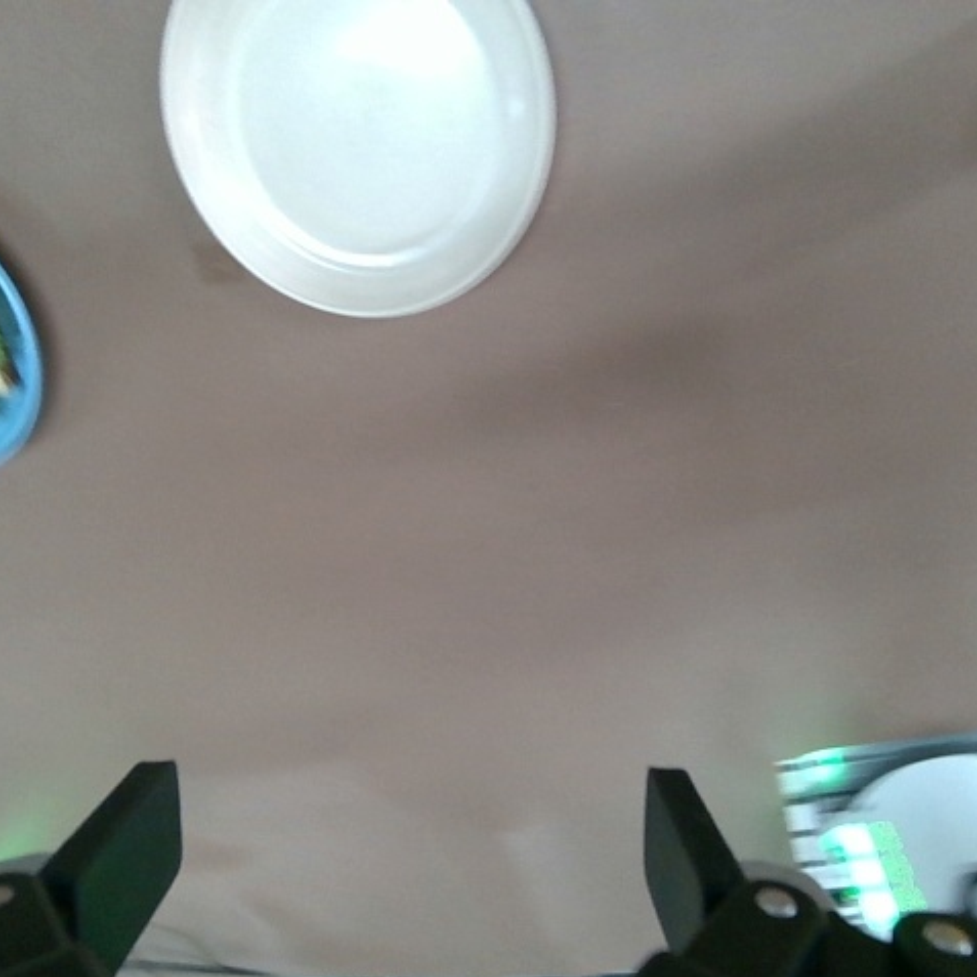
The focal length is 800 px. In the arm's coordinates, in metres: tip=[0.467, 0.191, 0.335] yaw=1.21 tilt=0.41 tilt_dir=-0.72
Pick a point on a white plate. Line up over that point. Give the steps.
White plate: pixel (359, 142)
Spot straight below the gripper: (533, 321)
Gap right in the image ≈ -0.094 m
Gap up in the image ≈ 0.097 m
Image right, in the arm's axes = (cos(yaw), sin(yaw)) = (cos(1.21), sin(1.21)) = (0.353, 0.936)
Image up, in the arm's axes = (-sin(yaw), cos(yaw)) = (-0.936, 0.353)
Move = gap right * image right + gap up * image up = -0.094 * (0.353, 0.936) + 0.097 * (-0.936, 0.353) = (-0.124, -0.054) m
Goal = tip + move = (0.467, 0.191) + (-0.124, -0.054) = (0.343, 0.137) m
Distance to move = sqrt((-0.124)^2 + (-0.054)^2) = 0.135 m
Lined up before the move (within 0.02 m)? 0.135 >= 0.02, so no
